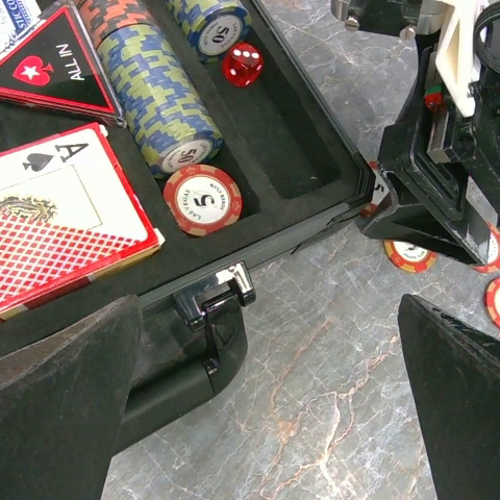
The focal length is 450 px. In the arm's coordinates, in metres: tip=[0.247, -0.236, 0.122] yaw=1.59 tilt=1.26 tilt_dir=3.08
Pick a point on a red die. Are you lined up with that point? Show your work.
Red die: at (242, 61)
Going straight down, the gripper lands at: (232, 346)
Offset right in the image ~ -0.002 m
Offset up in the image ~ 0.156 m
Image right, in the arm's axes = (cos(yaw), sin(yaw)) = (cos(1.59), sin(1.59)) = (-0.019, 1.000)
Image up, in the arm's axes = (-sin(yaw), cos(yaw)) = (-1.000, -0.019)
Move = offset right * image right + offset up * image up = -0.002 * (-0.019, 1.000) + 0.156 * (-1.000, -0.019) = (-0.156, -0.005) m
New position = tip + move = (0.247, -0.236) + (-0.156, -0.005) = (0.091, -0.241) m
Distance to move = sqrt((-0.156)**2 + (-0.005)**2) = 0.156 m
Lined up (within 0.02 m)? 0.156 >= 0.02, so no
